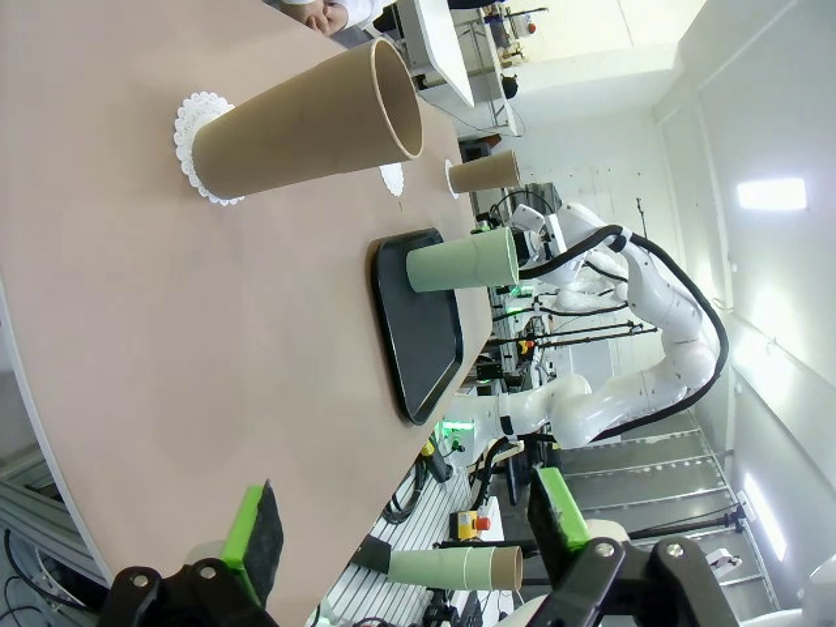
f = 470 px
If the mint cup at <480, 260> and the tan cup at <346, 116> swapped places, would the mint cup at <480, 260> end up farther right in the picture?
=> No.
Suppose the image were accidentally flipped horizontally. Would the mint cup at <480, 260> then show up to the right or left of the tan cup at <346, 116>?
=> Left.
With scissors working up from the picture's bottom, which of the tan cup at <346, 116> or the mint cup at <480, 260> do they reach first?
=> The mint cup.
